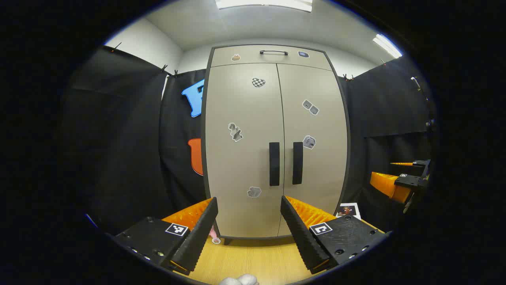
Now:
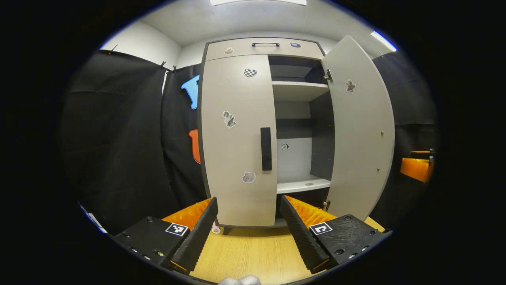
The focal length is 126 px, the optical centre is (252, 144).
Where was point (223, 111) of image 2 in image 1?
[230, 122]
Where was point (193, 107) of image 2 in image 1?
[193, 114]
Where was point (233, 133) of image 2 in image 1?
[239, 146]
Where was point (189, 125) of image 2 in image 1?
[189, 133]
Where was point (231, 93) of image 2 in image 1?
[238, 103]
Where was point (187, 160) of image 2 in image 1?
[185, 170]
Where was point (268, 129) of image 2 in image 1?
[277, 144]
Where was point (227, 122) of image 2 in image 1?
[233, 134]
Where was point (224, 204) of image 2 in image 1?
[227, 218]
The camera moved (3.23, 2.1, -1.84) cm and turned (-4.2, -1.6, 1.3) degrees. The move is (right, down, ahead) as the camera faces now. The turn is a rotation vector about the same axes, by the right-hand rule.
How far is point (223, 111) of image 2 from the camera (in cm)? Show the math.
Match in image 1: (230, 122)
Lens distortion: too large to triangulate
Estimated depth ≈ 39.1 cm
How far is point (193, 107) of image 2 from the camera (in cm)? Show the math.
Match in image 1: (193, 114)
Lens distortion: too large to triangulate
Estimated depth ≈ 86.9 cm
